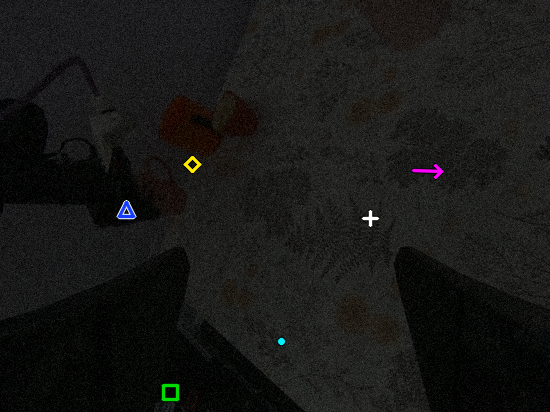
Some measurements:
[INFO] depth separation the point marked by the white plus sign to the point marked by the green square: 98 mm.
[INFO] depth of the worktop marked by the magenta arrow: 348 mm.
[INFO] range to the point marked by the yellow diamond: 750 mm.
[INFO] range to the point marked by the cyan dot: 431 mm.
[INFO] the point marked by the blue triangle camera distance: 528 mm.
